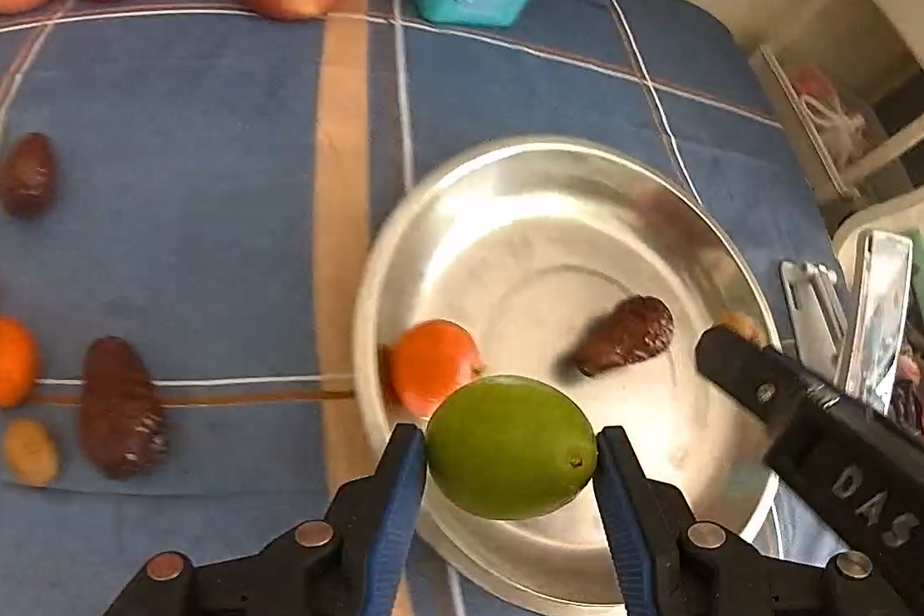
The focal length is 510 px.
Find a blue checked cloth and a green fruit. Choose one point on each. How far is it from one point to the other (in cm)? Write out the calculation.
Blue checked cloth: pixel (183, 113), depth ≈ 20.3 cm
Green fruit: pixel (510, 450), depth ≈ 10.1 cm
Gap in the image plane ≈ 19.9 cm
Depth gap = 20.3 - 10.1 = 10.2 cm
Total distance = sqrt(gap in the image plane^2 + depth gap^2) = sqrt(19.9^2 + 10.2^2) = 22.4 cm
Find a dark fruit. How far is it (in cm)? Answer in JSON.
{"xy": [122, 421], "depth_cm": 13.4}
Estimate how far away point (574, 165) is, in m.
0.255
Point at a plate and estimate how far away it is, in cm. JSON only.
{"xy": [524, 240], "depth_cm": 25.5}
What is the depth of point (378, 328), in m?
0.182
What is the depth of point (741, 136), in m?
0.387
